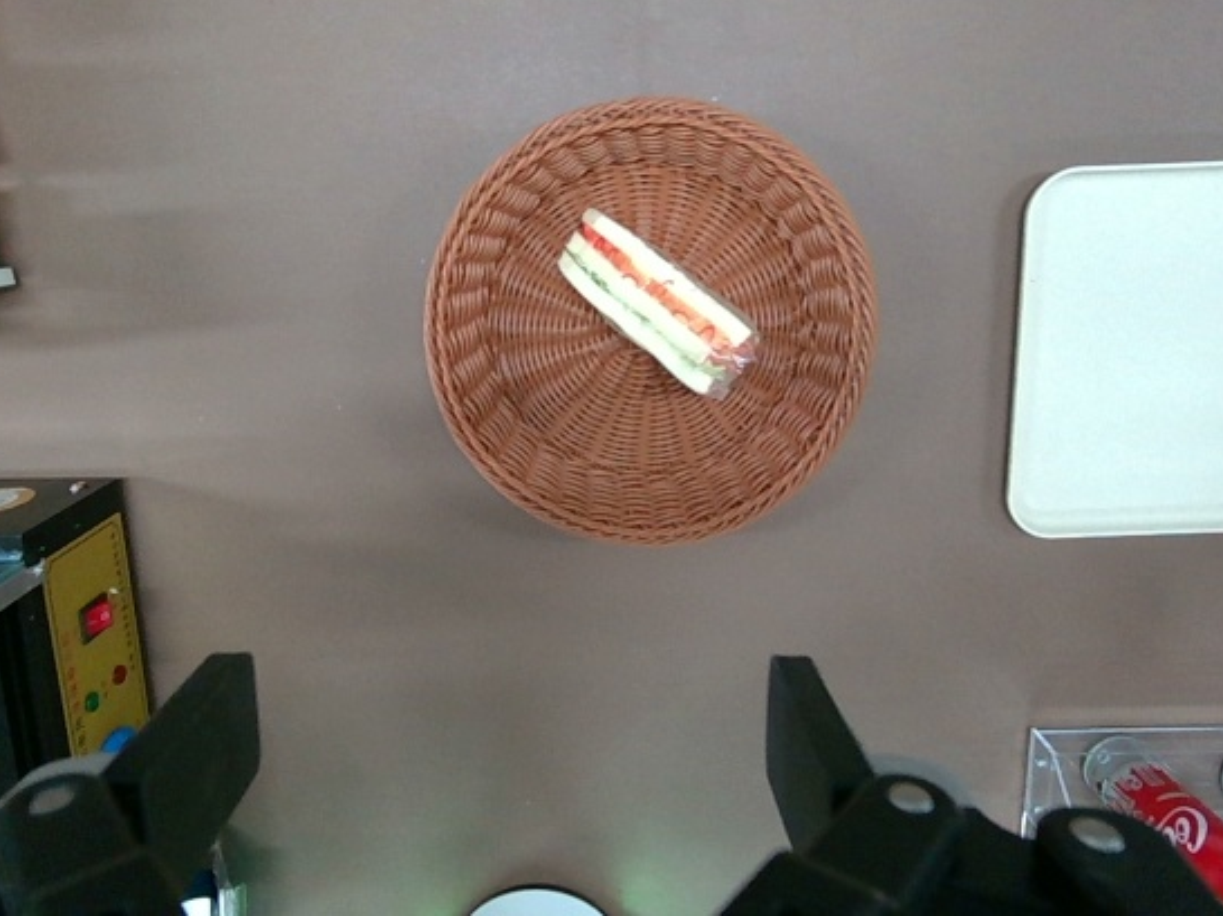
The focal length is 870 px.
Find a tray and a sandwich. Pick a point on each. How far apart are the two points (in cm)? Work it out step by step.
Tray: pixel (1161, 343), depth ≈ 61.0 cm
Sandwich: pixel (659, 303), depth ≈ 51.9 cm
Difference across the image ≈ 36.4 cm
Depth difference = 61.0 - 51.9 = 9.1 cm
Straight-line distance = √(difference across the image² + depth difference²) = √(36.4² + 9.1²) = 37.5 cm
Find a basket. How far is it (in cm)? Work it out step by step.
Position in the image: (509, 404)
Edge pixels: (424, 321), (876, 321)
Size in pixels = 876 - 424 = 452 px
Physical size ≈ 29.2 cm
Distance = focal length · physical size / size in pixels = 870 · 29.2 / 452 = 56.2 cm
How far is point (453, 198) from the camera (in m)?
0.604
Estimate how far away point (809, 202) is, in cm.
54.9
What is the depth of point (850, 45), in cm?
57.5
